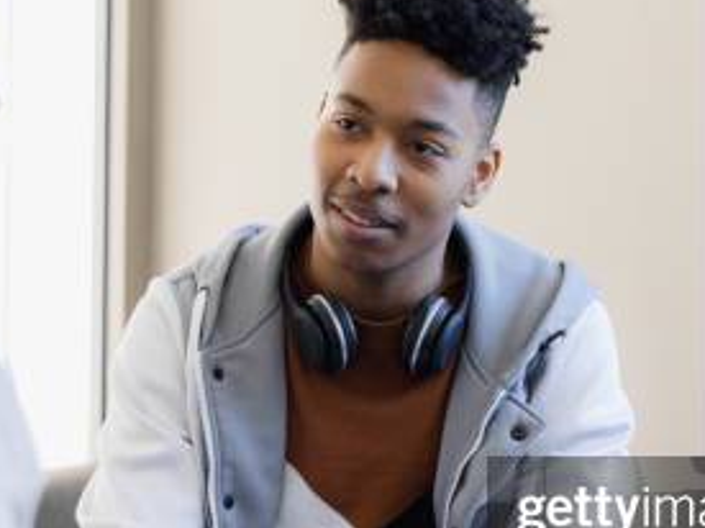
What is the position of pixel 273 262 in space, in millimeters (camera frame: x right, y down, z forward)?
(-83, -1, 2137)

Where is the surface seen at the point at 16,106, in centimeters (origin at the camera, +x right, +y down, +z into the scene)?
(-54, -25, 329)

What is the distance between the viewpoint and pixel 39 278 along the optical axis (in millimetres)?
3296

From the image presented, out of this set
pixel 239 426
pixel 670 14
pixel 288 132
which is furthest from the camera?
pixel 288 132

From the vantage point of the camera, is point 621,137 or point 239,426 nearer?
point 239,426

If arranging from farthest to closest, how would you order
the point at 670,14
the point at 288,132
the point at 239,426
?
the point at 288,132 > the point at 670,14 > the point at 239,426

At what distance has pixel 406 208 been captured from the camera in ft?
6.84

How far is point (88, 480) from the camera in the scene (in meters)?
2.32

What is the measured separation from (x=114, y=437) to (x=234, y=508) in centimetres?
17

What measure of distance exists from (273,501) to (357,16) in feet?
1.68

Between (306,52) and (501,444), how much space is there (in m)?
1.15

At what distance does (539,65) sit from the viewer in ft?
8.65

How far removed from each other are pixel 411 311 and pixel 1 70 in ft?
4.49

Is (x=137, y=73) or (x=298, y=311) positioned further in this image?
(x=137, y=73)

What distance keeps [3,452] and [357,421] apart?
112 cm

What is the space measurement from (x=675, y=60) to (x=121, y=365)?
78 cm

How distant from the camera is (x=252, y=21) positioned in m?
3.16

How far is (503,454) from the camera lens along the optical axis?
203 centimetres

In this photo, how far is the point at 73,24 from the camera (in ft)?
11.0

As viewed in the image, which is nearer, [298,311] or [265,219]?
[298,311]

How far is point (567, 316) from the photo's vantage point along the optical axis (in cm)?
211

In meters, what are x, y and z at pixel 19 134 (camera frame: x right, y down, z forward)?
(-0.54, -0.21, 3.29)

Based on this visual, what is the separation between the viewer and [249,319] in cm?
210
